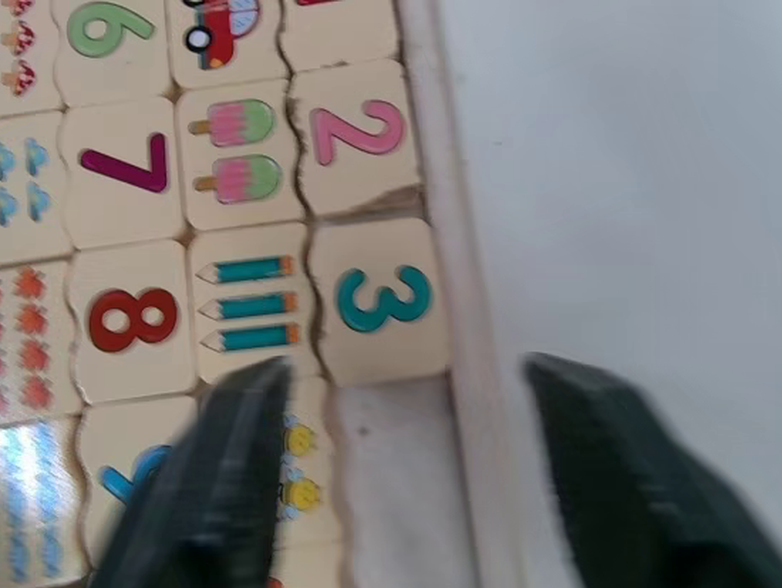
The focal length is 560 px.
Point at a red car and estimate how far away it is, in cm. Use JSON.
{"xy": [201, 42], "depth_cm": 13.5}
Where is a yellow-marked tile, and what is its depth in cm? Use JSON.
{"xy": [20, 477], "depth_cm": 12.3}
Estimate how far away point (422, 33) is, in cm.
13.5
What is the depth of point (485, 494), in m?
0.123
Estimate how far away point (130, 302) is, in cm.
12.7
